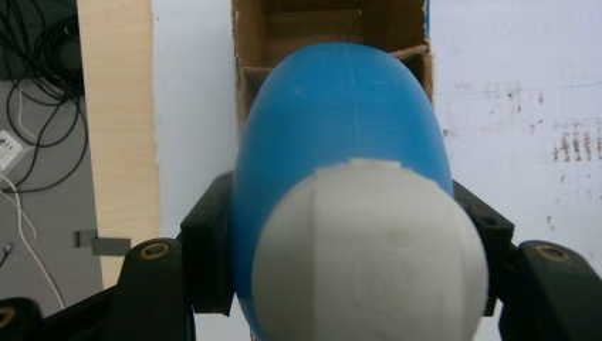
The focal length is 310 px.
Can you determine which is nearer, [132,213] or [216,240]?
[216,240]

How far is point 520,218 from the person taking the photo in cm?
32.5

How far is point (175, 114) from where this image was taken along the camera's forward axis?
1.087 ft

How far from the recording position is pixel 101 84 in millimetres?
344

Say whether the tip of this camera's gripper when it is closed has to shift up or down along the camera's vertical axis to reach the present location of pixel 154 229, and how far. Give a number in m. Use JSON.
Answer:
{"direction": "down", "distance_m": 0.060}

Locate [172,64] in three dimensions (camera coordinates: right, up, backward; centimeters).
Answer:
(-13.7, 11.3, -32.7)

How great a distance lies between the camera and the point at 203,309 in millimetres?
76

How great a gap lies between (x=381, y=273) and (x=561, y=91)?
0.38 metres

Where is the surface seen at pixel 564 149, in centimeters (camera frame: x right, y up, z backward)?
(27.5, 2.2, -32.0)

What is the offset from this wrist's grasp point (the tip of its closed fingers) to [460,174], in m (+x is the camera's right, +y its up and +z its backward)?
(0.159, 0.004, -0.210)

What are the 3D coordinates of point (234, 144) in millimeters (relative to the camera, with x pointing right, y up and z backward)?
(-71, 29, -329)

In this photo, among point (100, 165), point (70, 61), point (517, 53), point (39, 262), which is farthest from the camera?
point (39, 262)

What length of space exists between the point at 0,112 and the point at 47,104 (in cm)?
16.2

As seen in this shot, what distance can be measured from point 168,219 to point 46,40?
3.352 feet

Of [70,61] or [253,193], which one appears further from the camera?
[70,61]

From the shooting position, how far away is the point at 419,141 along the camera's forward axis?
0.07 metres

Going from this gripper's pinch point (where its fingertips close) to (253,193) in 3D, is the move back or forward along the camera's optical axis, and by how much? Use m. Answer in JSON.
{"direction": "back", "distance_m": 0.042}

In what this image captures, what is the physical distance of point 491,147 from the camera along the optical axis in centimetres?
32.1

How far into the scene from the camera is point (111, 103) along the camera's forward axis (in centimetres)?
34.4

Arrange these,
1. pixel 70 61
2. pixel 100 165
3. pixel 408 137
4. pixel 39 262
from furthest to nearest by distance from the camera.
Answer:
pixel 39 262 > pixel 70 61 > pixel 100 165 > pixel 408 137

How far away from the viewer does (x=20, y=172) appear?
1.04 meters

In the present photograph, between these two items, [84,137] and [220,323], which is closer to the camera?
[220,323]

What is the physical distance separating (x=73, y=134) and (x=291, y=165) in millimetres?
1230

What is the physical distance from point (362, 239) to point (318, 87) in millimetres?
37

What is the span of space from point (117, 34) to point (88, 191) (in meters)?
0.90

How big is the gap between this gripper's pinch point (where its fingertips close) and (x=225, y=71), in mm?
255

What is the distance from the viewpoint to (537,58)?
31.5cm
